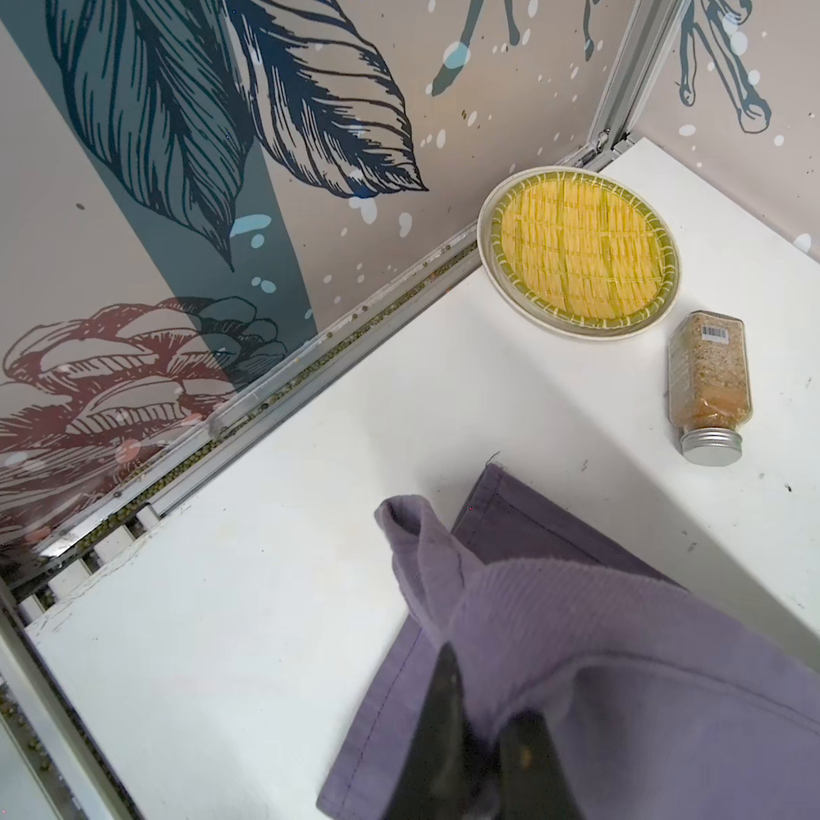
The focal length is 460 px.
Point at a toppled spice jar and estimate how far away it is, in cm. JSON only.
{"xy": [708, 351], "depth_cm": 37.0}
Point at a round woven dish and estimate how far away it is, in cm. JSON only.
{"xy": [576, 246], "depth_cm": 45.1}
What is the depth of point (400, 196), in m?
0.402
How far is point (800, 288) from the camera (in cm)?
48.8
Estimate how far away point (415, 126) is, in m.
0.362
